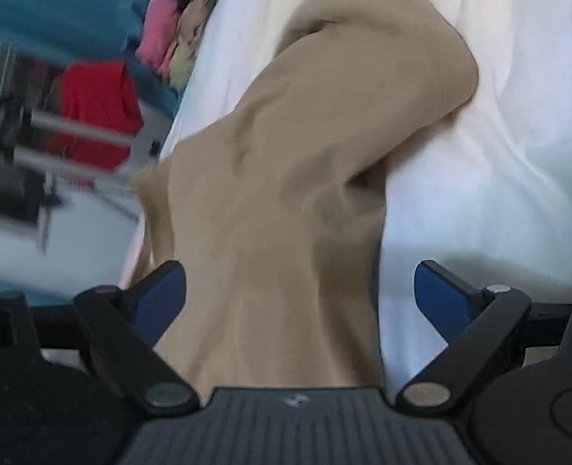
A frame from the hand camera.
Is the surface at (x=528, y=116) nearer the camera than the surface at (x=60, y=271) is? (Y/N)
Y
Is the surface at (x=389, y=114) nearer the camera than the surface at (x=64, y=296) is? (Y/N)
Y
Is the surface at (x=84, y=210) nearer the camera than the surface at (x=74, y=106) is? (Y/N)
N
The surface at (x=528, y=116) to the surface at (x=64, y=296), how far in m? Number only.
2.04
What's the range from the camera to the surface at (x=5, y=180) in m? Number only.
1.61
